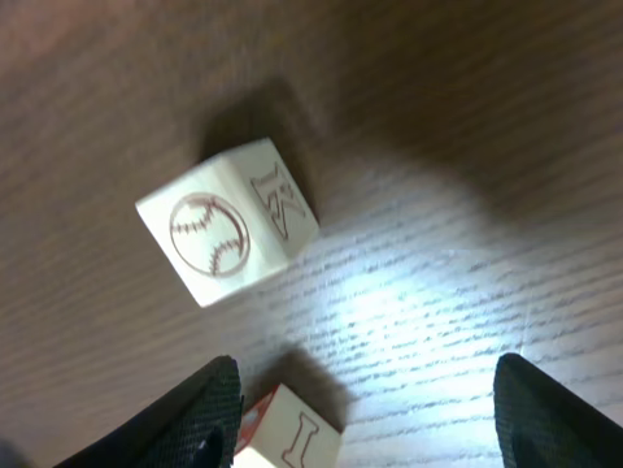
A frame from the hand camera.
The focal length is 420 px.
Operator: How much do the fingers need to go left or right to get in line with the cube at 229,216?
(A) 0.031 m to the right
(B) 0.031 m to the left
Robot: B
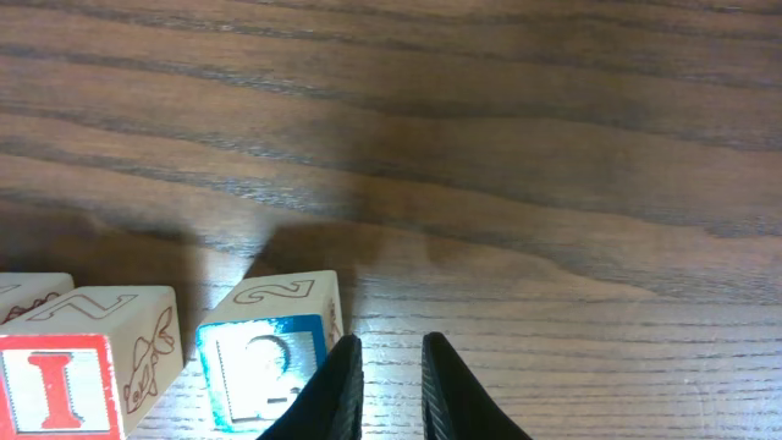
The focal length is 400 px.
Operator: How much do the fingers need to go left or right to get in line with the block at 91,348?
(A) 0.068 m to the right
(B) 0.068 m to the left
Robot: B
